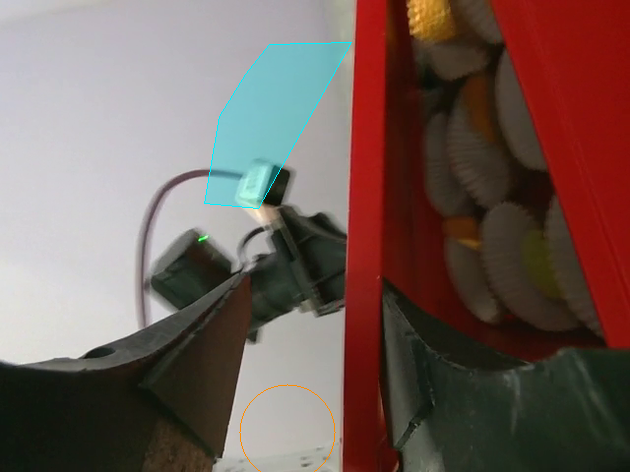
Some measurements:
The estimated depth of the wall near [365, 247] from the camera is 12.7 centimetres.
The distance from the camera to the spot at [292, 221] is 33.8 centimetres.
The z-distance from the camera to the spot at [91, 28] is 64.2 centimetres.
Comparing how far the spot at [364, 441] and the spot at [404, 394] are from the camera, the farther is the spot at [364, 441].
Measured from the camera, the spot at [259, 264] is 37.1 centimetres away.
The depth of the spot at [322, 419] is 87.8 centimetres.
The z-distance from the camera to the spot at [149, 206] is 72.2 centimetres.
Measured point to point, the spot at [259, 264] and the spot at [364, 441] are 27.0 centimetres apart.
